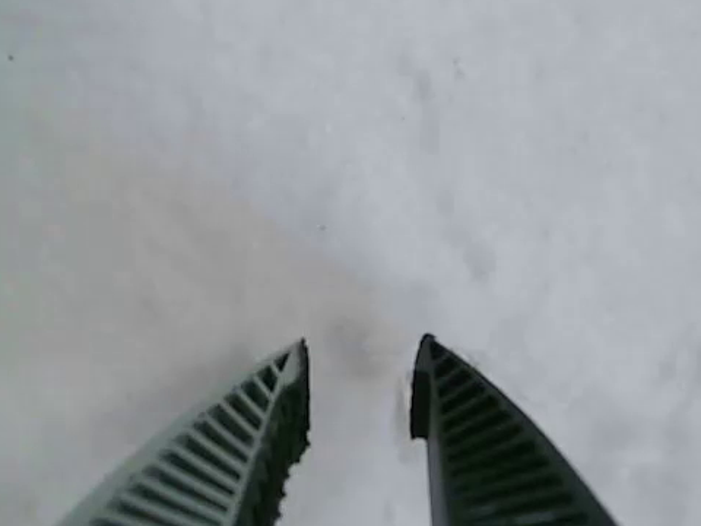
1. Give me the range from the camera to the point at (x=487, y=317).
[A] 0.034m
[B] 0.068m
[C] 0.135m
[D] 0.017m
C
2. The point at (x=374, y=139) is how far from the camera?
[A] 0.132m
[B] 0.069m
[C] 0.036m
A
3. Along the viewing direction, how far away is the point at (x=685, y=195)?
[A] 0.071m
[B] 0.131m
B
